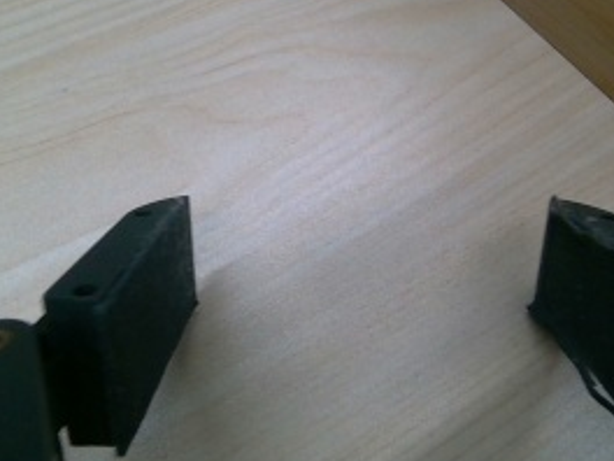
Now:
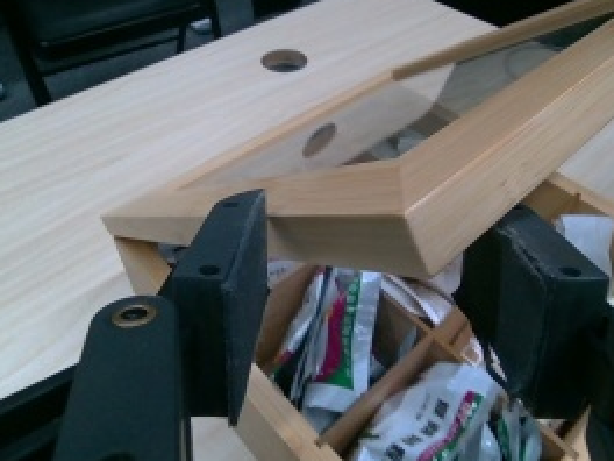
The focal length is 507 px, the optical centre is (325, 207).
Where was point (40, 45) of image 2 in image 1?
out of view
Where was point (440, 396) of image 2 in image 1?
out of view
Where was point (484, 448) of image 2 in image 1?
out of view
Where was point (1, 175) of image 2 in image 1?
out of view
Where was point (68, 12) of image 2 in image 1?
out of view
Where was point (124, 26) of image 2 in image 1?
out of view
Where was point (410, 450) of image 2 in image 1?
out of view
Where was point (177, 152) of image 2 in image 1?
out of view
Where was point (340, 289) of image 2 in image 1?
out of view
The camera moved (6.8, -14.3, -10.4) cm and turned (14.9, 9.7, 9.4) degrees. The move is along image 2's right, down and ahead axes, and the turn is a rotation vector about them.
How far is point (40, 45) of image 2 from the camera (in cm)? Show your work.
Same point in image 1: out of view, so can't triangulate
Estimated depth ≈ 101.3 cm
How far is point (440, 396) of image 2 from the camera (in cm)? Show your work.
Same point in image 1: out of view, so can't triangulate
Estimated depth ≈ 20.8 cm
